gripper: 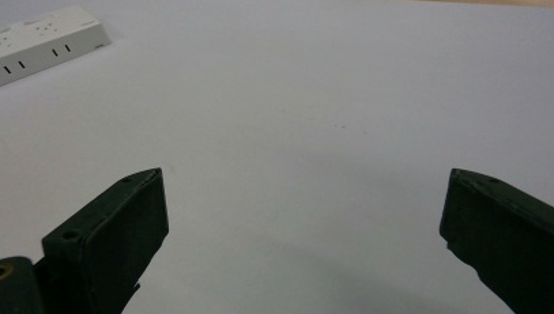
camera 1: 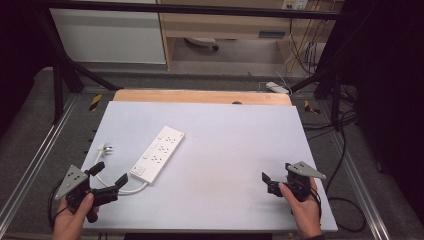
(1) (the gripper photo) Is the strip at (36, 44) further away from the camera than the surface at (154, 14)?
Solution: No
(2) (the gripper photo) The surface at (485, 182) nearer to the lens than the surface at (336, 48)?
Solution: Yes
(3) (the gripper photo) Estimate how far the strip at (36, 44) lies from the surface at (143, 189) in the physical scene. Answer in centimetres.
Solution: Approximately 31.7 centimetres
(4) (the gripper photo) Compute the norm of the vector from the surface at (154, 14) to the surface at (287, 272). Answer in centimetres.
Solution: Approximately 37.8 centimetres
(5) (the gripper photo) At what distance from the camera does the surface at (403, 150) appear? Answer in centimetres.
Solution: Approximately 18.5 centimetres
